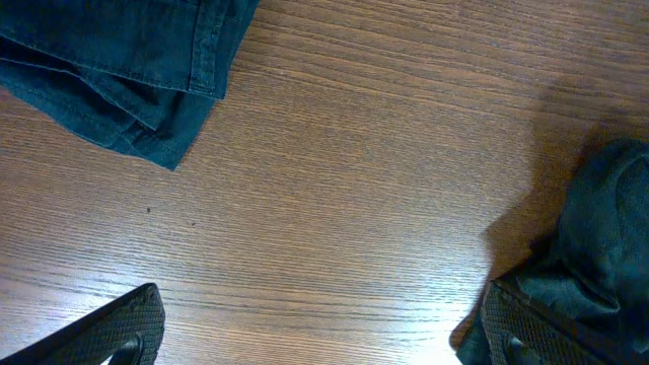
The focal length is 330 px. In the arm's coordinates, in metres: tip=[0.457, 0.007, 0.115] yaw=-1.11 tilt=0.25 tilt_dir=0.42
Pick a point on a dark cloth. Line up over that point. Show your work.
Dark cloth: pixel (116, 64)
Going straight down, the gripper lands at: (321, 196)
Offset right in the image ≈ -0.102 m
Offset up in the image ≈ 0.075 m
Image right, in the arm's axes = (cos(yaw), sin(yaw)) = (cos(-1.11), sin(-1.11)) = (0.445, -0.896)
Image up, in the arm's axes = (-sin(yaw), cos(yaw)) = (0.896, 0.445)
Move = offset right × image right + offset up × image up = -0.102 × (0.445, -0.896) + 0.075 × (0.896, 0.445) = (0.022, 0.125) m
Target = tip + move = (0.457, 0.007) + (0.022, 0.125) = (0.479, 0.132) m
Distance to move = √(0.022² + 0.125²) = 0.127 m
Lined up before moving (within 0.02 m)? 0.127 ≥ 0.02, so no
